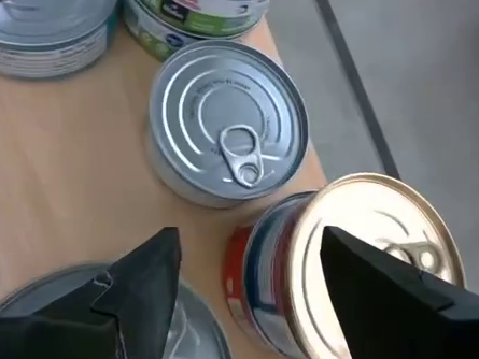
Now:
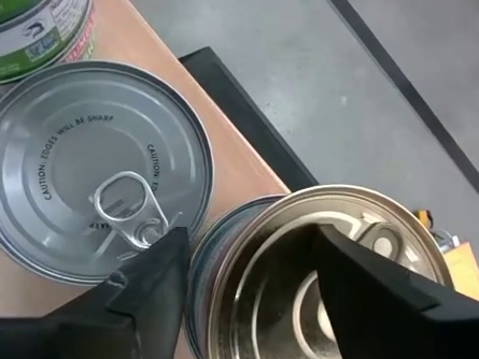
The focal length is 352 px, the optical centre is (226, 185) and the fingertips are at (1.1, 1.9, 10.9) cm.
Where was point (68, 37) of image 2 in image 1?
[246, 27]
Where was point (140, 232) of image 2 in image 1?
[242, 170]
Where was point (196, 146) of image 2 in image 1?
[297, 133]
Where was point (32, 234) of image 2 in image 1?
[173, 134]
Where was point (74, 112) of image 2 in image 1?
[228, 74]
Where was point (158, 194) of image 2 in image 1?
[263, 151]
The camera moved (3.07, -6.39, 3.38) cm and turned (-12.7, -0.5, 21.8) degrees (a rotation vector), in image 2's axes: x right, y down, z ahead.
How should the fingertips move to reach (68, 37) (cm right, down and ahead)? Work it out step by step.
Match in image 1: (246, 27)
Lens distortion: small
Without the rotation = (246, 27) rotated by (12.7, 0.5, -21.8) degrees = (167, -73)
Parallax in y = -73 − 37 = -110 px
Pixels from centre = -73 − 185 = -258 px
Depth = (focal length × move down − pixels from centre × move ahead) ÷ parallax = (352 × (-6.39) − (-258) × 3.38) ÷ (-110) = (-2249.28 − (-872.04)) ÷ (-110) = -1377.24 ÷ (-110) = 12.5 cm
Right of the camera = (x − centre x) × depth ÷ focal length = (68 − 226) × 12.5 ÷ 352 = -5.6 cm
Down from the camera = (y − centre y) × depth ÷ focal length = (37 − 185) × 12.5 ÷ 352 = -5.3 cm
From the fingertips = (right, down, depth) − fingertips = (-5.6, -5.3, 12.5) − (1.1, 1.9, 10.9) = (-6.7, -7.2, 1.6) cm
Between the fingers? no
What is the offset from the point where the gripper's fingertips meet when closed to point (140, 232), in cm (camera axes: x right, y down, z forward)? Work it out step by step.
Match in image 1: (242, 170)
Lens distortion: small
Without the rotation = (242, 170) rotated by (12.7, 0.5, -21.8) degrees = (224, 86)
Parallax in y = 86 − 232 = -146 px
Pixels from centre = 86 − 185 = -99 px
Depth = (focal length × move down − pixels from centre × move ahead) ÷ parallax = (352 × (-6.39) − (-99) × 3.38) ÷ (-146) = (-2249.28 − (-334.62)) ÷ (-146) = -1914.66 ÷ (-146) = 13.1 cm
Right of the camera = (x − centre x) × depth ÷ focal length = (140 − 226) × 13.1 ÷ 352 = -3.2 cm
Down from the camera = (y − centre y) × depth ÷ focal length = (232 − 185) × 13.1 ÷ 352 = 1.7 cm
From the fingertips = (right, down, depth) − fingertips = (-3.2, 1.7, 13.1) − (1.1, 1.9, 10.9) = (-4.3, -0.2, 2.2) cm
Between the fingers? no
